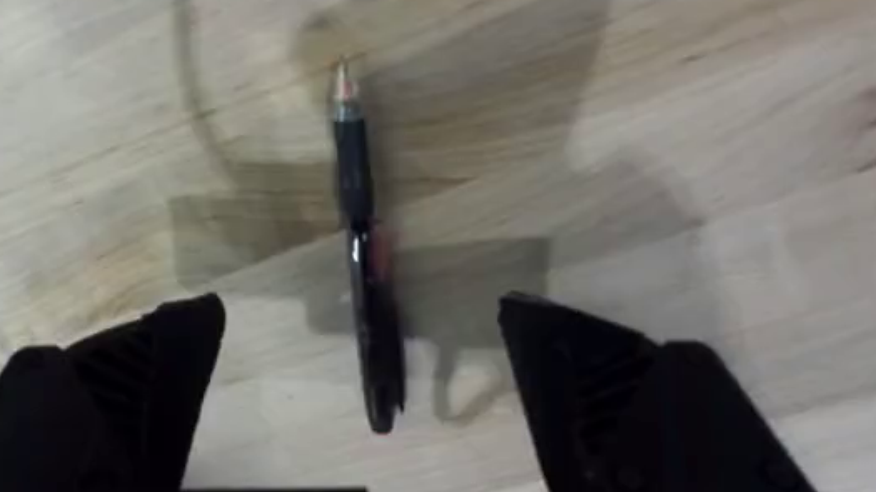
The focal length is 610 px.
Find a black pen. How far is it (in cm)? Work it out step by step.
Position in the image: (366, 276)
Endpoints: (344, 62), (391, 429)
Apparent span = sqrt((391 - 344)^2 + (429 - 62)^2) = 370 px
Real span: about 14.2 cm
Distance from the camera = focal length * real span / apparent span = 610 * 14.2 / 370 = 23.4 cm
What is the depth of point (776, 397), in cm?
23.3
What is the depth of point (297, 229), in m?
0.224
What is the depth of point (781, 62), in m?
0.185
